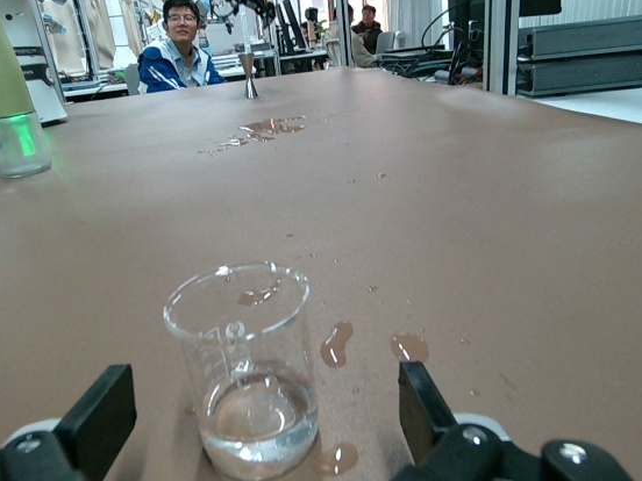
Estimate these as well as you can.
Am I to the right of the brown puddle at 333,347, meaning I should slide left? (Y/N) N.
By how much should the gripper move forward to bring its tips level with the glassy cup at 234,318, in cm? 8.4
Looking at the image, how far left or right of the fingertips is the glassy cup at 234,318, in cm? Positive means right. -2.4
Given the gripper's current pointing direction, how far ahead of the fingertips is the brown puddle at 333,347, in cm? 5.3
